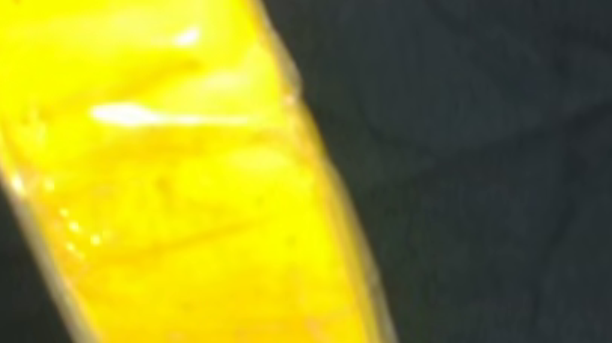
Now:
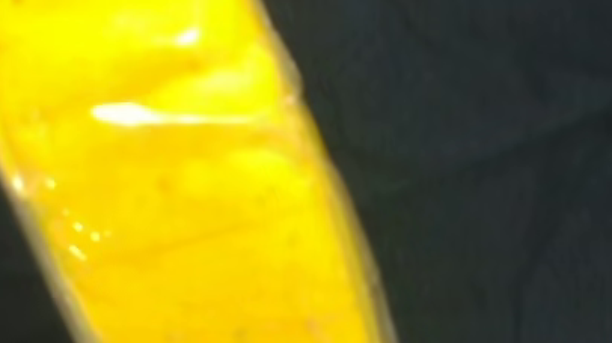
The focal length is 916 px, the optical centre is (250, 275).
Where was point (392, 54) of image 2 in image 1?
[414, 34]
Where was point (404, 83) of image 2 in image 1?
[425, 63]
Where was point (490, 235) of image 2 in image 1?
[509, 219]
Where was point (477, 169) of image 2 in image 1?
[497, 151]
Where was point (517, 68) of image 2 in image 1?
[541, 50]
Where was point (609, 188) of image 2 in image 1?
out of view
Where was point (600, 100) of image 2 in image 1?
out of view
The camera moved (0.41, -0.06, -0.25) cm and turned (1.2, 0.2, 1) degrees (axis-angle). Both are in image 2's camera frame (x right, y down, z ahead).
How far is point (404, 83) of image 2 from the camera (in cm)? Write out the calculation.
Same point in image 1: (425, 63)
Lens distortion: small
With the camera's turn undone = (425, 63) rotated by (-1.2, -0.2, -1) degrees = (417, 80)
Disparity in x = 417 - 404 = 13 px
Pixels from centre = 417 - 250 = 167 px
Depth = (focal length * move right - pixels from centre * move ahead) / disparity = (916 * 0.41 - 167 * (-0.25)) / 13 = (375.56 - (-41.75)) / 13 = 417.31 / 13 = 32.1 cm
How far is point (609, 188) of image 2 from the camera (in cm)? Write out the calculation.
Same point in image 1: out of view, so can't triangulate
Estimated depth ≈ 32.8 cm
